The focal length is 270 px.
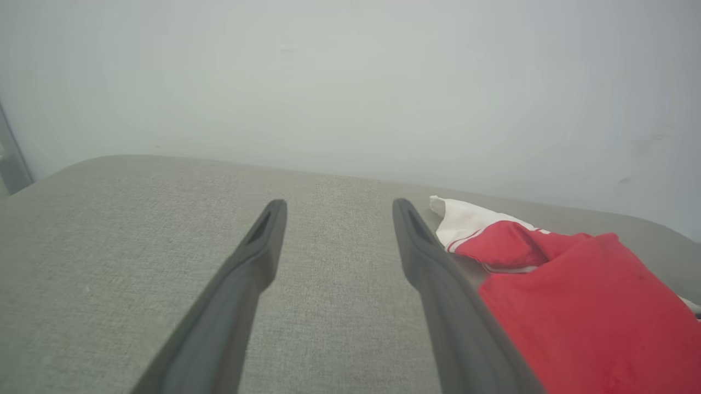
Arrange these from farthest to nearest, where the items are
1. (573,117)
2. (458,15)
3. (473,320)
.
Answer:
1. (573,117)
2. (458,15)
3. (473,320)

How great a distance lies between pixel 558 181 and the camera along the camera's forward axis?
647 mm

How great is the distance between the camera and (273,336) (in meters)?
0.190

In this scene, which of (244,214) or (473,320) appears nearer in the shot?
(473,320)

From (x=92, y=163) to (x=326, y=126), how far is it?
1.284 feet

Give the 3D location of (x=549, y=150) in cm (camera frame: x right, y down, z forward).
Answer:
(46.4, -8.9, 60.6)

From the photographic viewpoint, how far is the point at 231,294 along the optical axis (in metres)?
0.066

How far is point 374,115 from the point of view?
21.88 inches

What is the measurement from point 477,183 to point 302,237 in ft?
1.685

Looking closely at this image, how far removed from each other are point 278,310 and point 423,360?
11.5 centimetres

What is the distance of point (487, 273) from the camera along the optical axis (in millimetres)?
287

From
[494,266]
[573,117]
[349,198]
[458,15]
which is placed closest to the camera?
[494,266]

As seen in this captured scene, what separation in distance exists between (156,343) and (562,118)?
2.503 feet

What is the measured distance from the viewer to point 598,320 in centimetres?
21.6

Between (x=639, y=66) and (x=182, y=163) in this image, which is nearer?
(x=182, y=163)

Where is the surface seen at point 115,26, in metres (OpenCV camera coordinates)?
(-0.421, -0.295, 0.461)

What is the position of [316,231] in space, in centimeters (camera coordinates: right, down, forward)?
(-3.5, 4.7, 29.4)

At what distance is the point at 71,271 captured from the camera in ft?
0.684

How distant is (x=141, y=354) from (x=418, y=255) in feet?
0.654

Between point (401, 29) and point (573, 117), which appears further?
point (573, 117)

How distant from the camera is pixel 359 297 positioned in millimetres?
228

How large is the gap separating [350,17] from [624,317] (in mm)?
541

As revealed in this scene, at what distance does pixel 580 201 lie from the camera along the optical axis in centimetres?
67.8
